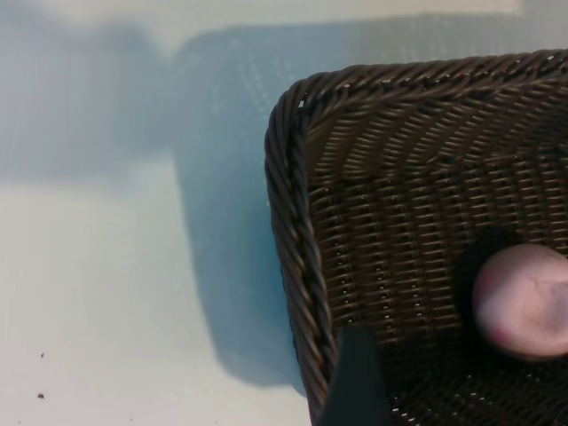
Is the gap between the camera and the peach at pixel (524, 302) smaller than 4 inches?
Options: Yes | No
No
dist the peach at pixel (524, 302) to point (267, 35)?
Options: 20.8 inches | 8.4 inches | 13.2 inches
8.4 inches
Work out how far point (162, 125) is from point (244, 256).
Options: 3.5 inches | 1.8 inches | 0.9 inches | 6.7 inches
3.5 inches
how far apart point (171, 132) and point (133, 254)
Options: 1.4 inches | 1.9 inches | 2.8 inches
2.8 inches
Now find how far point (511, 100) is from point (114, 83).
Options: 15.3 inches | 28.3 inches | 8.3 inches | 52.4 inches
8.3 inches
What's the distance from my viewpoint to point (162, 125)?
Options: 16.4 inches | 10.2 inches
10.2 inches
